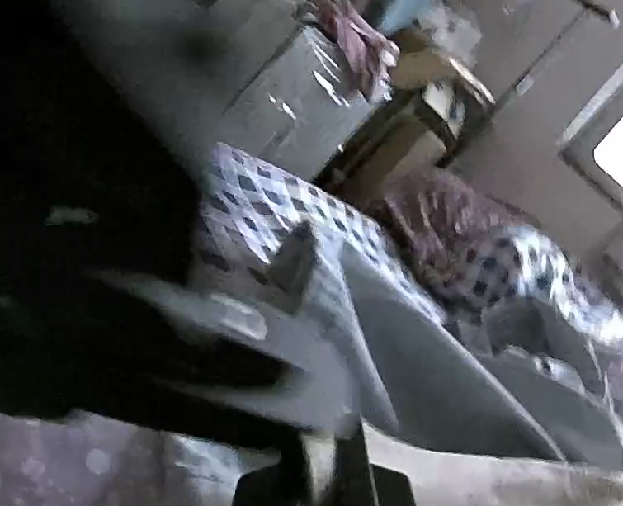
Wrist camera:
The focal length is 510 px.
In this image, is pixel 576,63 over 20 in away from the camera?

yes

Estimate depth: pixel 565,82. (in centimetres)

about 142.5 cm

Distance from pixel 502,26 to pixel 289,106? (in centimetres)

about 86.9 cm

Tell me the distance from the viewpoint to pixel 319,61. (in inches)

about 41.8 in

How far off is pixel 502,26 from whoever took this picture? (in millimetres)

about 1475 mm

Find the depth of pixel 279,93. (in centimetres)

about 107.5 cm

